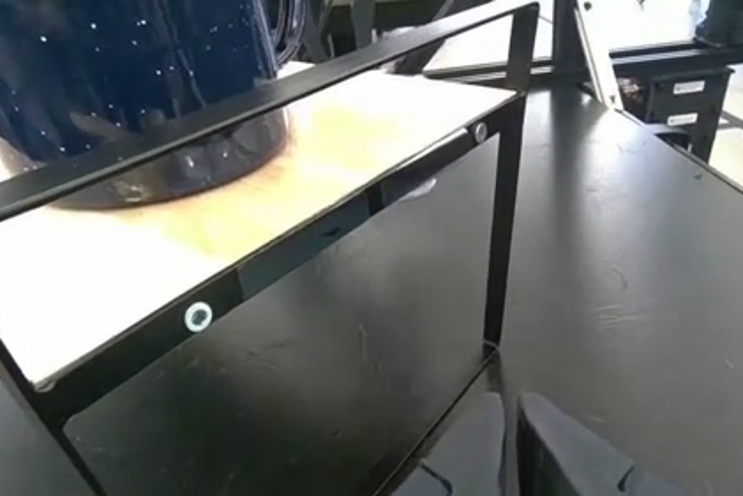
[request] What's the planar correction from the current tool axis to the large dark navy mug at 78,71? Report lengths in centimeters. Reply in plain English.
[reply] In the gripper's frame, pointing the fingers straight at the large dark navy mug at 78,71 calls for a shift of 11.4 centimeters to the left and 6.7 centimeters up.
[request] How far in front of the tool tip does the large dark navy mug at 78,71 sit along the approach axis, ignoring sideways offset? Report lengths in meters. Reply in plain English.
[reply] Depth-wise, along the approach, the large dark navy mug at 78,71 lies in front of the fingers by 0.071 meters.
